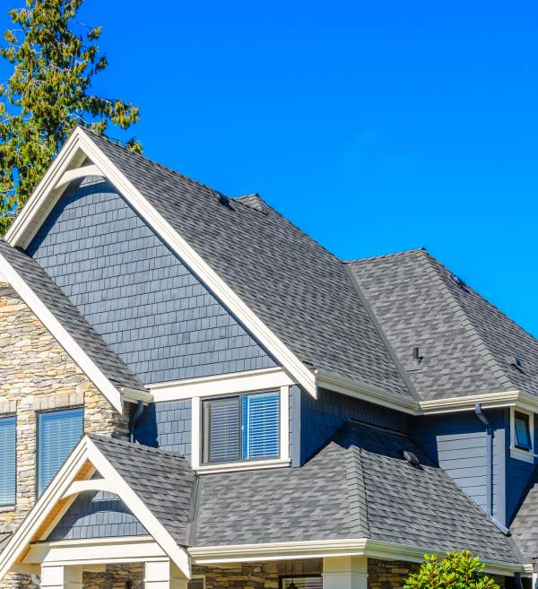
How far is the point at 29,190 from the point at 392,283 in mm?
15664

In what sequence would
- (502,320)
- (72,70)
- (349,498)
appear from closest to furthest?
1. (349,498)
2. (502,320)
3. (72,70)

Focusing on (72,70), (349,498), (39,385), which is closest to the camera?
(349,498)

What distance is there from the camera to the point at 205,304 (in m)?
20.8

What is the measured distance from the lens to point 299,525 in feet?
57.5

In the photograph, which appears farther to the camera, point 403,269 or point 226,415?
point 403,269

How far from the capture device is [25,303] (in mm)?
21391

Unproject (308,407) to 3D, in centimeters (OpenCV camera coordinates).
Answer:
(66, 186, 1970)

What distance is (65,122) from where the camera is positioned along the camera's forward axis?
126 ft

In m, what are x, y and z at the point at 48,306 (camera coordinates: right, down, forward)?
(-3.90, 0.21, 21.23)

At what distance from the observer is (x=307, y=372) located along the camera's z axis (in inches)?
747

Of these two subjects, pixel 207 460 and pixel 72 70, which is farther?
pixel 72 70

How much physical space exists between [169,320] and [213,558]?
5.06 meters

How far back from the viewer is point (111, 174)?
22.0m

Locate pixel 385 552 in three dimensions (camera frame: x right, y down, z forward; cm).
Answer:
(165, 367, 1705)

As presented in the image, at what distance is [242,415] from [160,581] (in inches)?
135

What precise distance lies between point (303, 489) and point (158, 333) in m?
4.36

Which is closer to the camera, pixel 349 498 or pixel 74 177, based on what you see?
pixel 349 498

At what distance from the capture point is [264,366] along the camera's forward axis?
784 inches

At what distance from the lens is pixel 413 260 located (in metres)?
26.8

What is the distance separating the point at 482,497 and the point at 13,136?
22.8 metres

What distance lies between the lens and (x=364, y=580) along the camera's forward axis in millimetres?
17328

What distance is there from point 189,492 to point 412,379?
5491 mm
